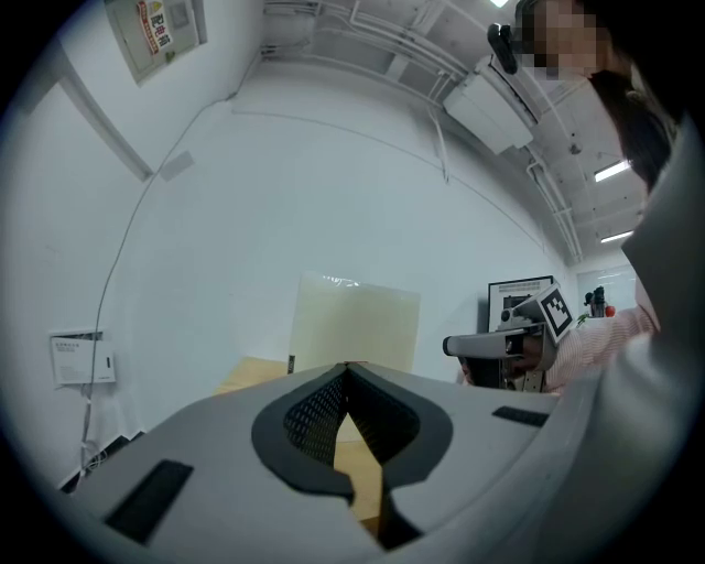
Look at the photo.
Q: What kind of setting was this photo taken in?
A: An indoor room with white walls
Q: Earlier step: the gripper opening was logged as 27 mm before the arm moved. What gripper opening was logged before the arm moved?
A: The logged gripper opening was 27 mm.
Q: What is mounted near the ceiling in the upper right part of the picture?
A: It is a large white box-shaped unit that looks like an air conditioner, with pipes near it.
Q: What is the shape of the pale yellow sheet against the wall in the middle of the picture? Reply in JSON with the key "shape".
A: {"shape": "rectangular"}
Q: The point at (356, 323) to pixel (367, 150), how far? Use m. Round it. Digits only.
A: 1.13
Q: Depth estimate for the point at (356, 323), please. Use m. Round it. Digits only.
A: 0.28
